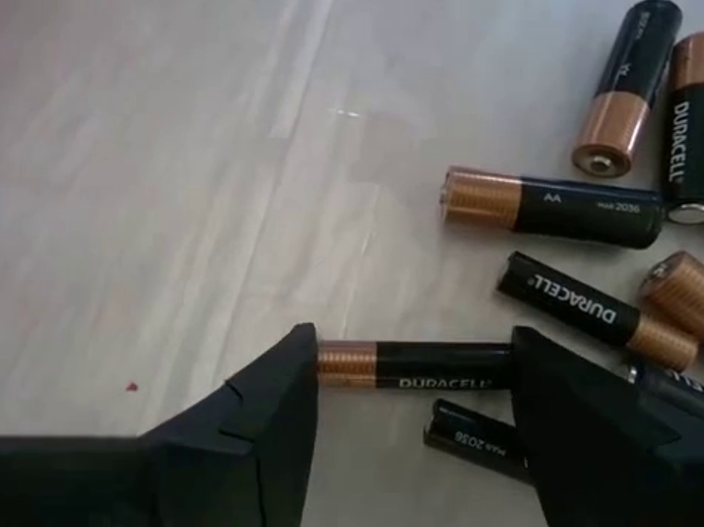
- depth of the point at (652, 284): 10 centimeters
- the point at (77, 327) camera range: 11 centimeters
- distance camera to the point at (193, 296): 11 centimeters
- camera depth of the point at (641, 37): 11 centimeters
